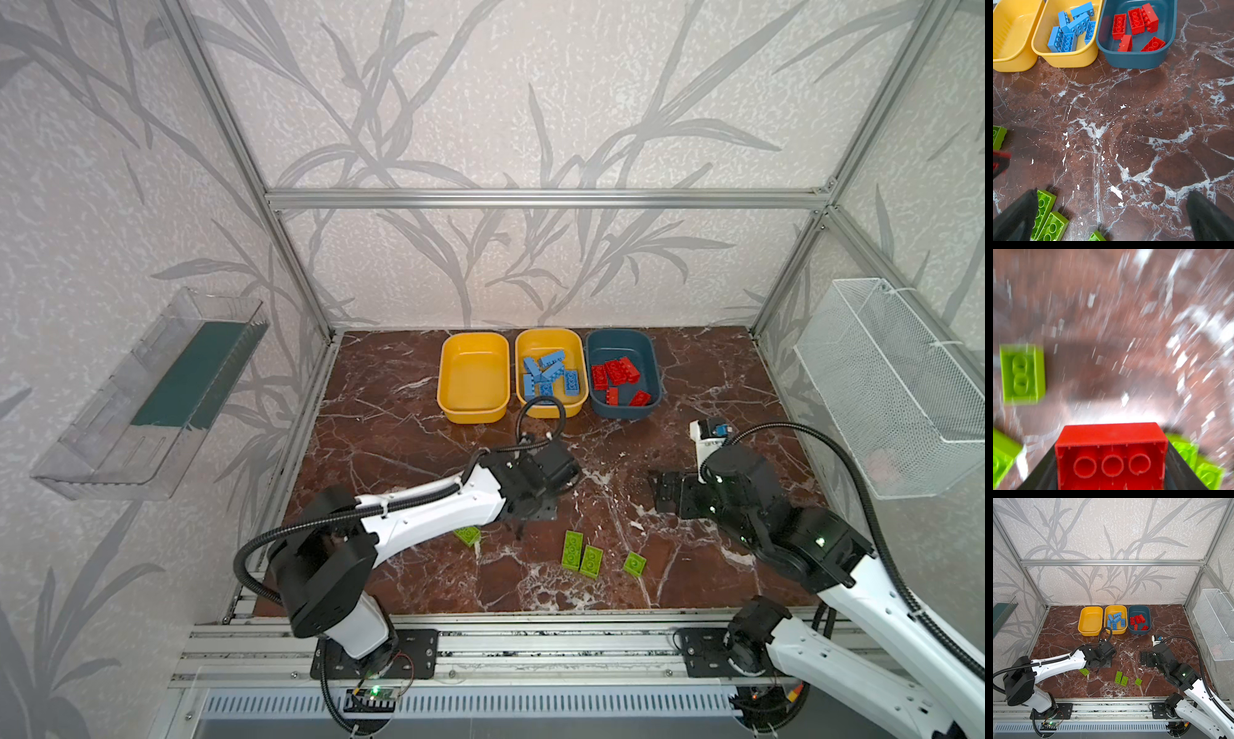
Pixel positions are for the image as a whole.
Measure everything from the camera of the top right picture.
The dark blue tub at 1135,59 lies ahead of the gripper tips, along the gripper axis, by 27 cm.
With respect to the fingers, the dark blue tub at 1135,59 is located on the right.
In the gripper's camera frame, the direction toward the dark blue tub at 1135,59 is up.
